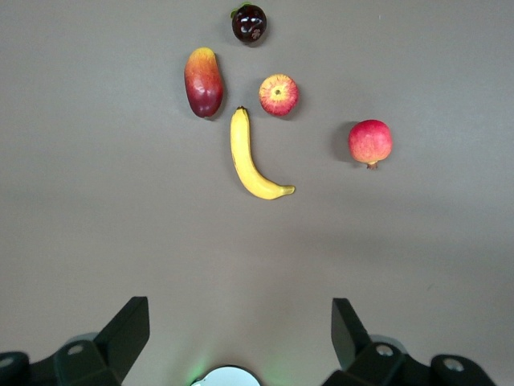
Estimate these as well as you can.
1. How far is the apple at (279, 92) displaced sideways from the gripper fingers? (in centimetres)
The side offset from the fingertips to the apple at (279, 92) works out to 4.3 cm right.
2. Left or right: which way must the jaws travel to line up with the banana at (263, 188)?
To reach the banana at (263, 188), the hand has to go right.
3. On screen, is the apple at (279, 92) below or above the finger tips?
The apple at (279, 92) appears above the finger tips in the photo.
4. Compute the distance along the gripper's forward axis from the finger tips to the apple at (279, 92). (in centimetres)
For the fingertips to be even with the apple at (279, 92), the arm must advance 38.8 cm.
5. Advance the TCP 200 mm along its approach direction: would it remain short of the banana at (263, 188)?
Yes.
